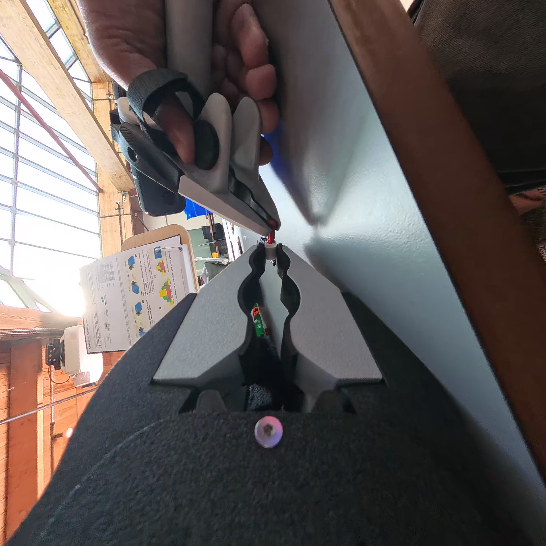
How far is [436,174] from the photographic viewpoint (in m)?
0.062

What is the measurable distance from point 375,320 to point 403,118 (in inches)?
2.53

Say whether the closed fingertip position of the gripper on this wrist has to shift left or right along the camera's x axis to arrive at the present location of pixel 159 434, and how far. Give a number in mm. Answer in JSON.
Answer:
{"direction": "left", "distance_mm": 24}

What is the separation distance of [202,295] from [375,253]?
0.068 metres

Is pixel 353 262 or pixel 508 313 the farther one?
pixel 353 262

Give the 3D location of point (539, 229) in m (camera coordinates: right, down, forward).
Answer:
(0.664, -0.109, 0.570)

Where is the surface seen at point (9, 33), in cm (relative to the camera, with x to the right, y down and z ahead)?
(-405.2, -367.5, 352.3)

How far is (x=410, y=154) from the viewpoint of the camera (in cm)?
6.4

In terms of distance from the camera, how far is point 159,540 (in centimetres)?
3.7

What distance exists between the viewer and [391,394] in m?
0.061

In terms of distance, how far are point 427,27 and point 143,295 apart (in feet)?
2.336

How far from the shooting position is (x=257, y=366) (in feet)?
0.801

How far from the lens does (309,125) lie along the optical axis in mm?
107

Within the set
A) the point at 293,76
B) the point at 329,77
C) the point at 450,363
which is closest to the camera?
the point at 450,363

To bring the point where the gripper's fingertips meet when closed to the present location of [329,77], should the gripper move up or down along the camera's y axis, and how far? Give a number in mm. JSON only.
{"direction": "up", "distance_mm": 59}

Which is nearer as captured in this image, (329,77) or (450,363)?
(450,363)

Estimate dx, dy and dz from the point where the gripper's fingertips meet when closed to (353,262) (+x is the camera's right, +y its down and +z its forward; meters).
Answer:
(0.033, 0.010, -0.059)

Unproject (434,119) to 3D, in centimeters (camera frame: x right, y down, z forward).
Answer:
(4.7, -4.4, 6.6)

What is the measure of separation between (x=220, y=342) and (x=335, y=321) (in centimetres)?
4.1

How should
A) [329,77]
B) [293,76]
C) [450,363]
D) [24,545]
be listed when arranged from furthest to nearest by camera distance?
[293,76] > [329,77] > [450,363] > [24,545]

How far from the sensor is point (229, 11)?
133mm

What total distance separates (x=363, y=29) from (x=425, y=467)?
12.1 centimetres

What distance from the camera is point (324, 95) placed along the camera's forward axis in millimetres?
91

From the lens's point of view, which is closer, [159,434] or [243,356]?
[159,434]

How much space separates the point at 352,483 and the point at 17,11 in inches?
252.89

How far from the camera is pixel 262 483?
43 mm

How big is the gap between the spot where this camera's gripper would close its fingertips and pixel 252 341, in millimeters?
86
